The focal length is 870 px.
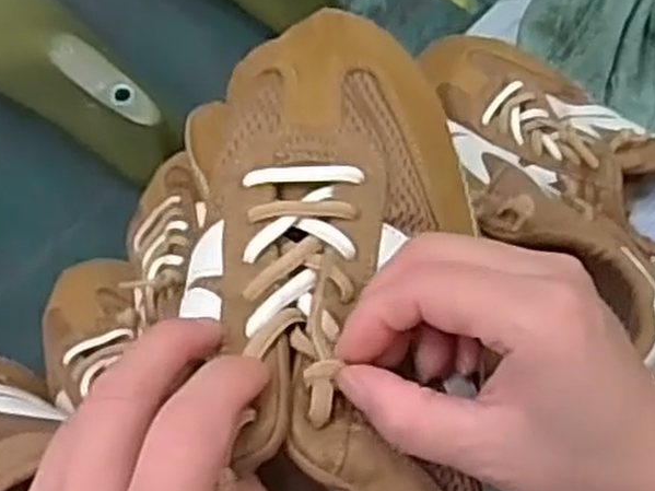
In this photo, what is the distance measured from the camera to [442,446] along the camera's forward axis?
247 mm

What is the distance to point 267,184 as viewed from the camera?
0.31 metres

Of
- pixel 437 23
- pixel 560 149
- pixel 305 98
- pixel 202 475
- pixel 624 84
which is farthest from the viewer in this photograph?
pixel 437 23

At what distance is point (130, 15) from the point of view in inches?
29.79

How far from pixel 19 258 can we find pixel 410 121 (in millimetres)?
416

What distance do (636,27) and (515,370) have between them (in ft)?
1.45

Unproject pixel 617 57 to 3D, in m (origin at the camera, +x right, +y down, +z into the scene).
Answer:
(0.206, -0.134, 0.613)

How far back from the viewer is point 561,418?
0.771 feet

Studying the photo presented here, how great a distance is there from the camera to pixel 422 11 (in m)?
0.73

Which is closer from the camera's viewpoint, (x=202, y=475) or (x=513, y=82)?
(x=202, y=475)

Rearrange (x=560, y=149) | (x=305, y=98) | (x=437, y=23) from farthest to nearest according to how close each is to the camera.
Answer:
(x=437, y=23) > (x=560, y=149) > (x=305, y=98)

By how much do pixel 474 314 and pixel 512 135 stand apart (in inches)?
13.96

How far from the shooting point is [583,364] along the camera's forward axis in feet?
0.76

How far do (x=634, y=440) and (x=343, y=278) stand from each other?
107mm

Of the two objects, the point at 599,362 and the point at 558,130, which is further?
the point at 558,130

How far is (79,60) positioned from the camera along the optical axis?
2.077 ft

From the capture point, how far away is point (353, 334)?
0.859 ft

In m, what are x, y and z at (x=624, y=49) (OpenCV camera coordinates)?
(0.210, -0.139, 0.610)

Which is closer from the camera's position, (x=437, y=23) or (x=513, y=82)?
(x=513, y=82)

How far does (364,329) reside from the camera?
259mm

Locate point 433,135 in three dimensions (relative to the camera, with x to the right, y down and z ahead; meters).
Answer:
(0.040, -0.041, 0.328)

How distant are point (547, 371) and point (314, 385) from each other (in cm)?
7.2
